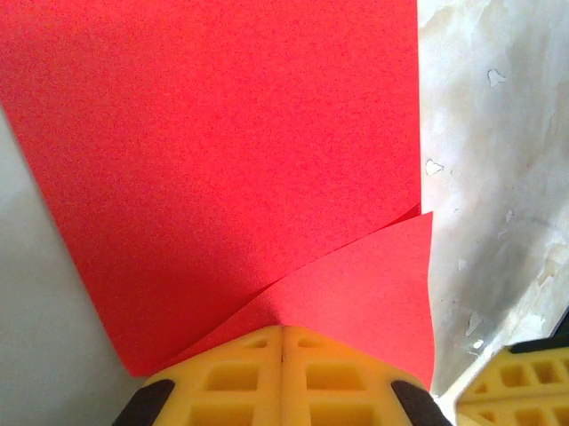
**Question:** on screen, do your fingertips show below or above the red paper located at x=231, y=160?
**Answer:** Below

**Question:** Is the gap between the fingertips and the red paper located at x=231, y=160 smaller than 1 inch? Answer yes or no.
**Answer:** No

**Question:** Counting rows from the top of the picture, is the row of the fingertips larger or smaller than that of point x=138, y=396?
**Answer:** Smaller

